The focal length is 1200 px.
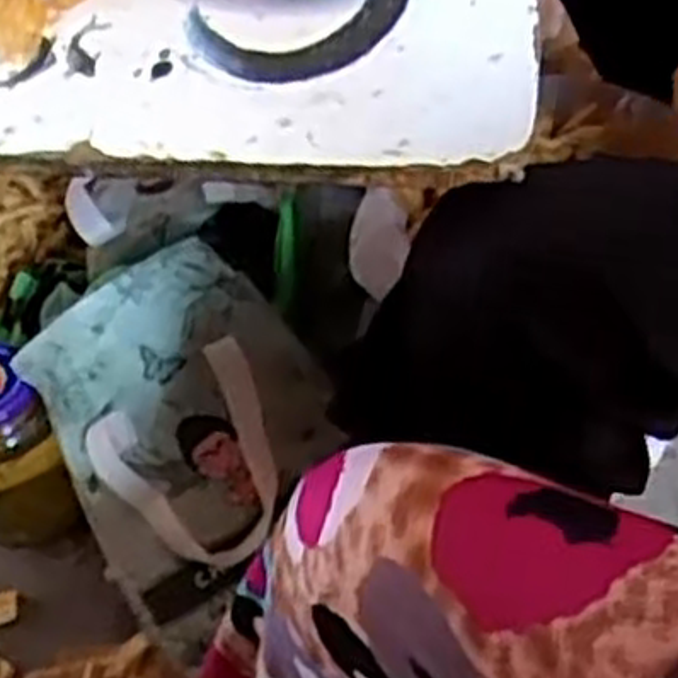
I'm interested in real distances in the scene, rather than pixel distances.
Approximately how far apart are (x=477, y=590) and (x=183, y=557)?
415mm

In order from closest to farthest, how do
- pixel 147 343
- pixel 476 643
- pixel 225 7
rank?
pixel 476 643
pixel 225 7
pixel 147 343

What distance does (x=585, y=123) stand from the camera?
35.91 inches

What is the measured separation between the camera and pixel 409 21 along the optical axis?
617 mm

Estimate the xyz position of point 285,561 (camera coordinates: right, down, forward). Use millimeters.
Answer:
(-23, 95, 528)

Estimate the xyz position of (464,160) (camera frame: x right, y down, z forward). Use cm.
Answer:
(5.8, -8.2, 54.7)

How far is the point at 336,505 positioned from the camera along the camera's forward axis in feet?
1.650

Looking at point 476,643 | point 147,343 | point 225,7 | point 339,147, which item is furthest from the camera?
point 147,343

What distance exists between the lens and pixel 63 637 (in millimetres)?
961

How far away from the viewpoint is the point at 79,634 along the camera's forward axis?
3.146ft

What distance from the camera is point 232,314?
2.847 ft

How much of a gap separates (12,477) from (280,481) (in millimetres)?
245

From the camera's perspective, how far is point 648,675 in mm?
446

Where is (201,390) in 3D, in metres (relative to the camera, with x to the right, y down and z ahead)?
(-0.095, 0.035, 0.843)

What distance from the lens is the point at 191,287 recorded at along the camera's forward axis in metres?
0.864

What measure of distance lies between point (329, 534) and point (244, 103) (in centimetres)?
21.9

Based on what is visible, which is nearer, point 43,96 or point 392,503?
point 392,503

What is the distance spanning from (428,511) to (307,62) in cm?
24.9

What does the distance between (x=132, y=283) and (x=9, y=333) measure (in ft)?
0.656

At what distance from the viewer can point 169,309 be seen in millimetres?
854

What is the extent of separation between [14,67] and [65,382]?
0.295m

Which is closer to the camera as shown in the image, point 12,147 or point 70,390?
point 12,147

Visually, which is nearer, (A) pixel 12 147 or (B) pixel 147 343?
(A) pixel 12 147
